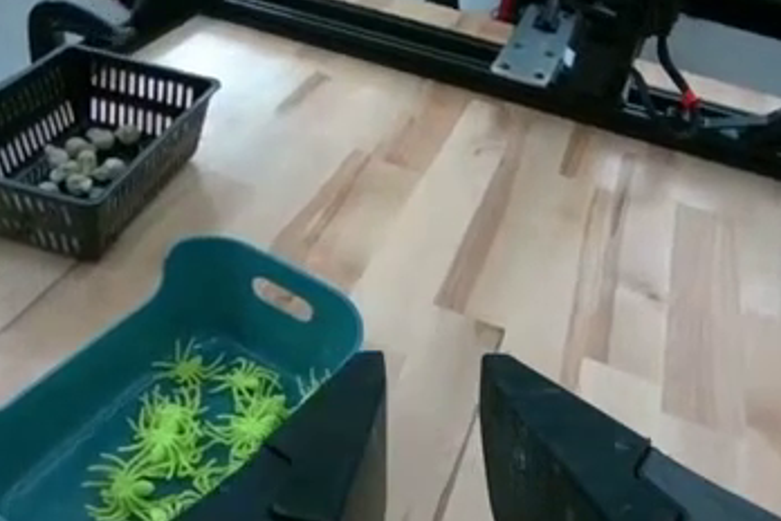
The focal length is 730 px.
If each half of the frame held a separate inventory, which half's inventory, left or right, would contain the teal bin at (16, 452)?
left
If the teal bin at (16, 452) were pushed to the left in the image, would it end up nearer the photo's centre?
no
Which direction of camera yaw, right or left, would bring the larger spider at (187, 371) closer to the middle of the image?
left
